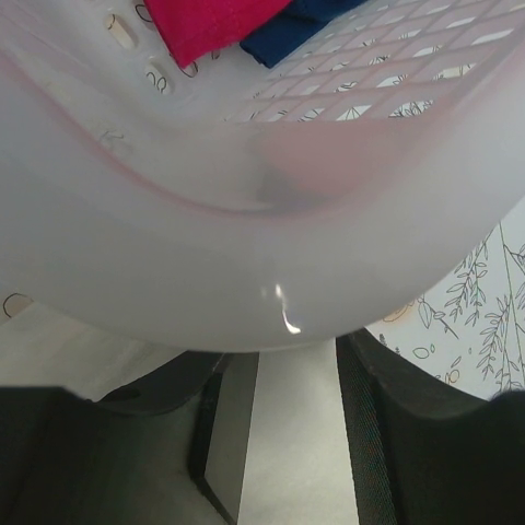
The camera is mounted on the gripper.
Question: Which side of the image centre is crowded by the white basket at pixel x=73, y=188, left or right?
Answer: left

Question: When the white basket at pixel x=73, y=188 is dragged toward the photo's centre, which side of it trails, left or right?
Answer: left

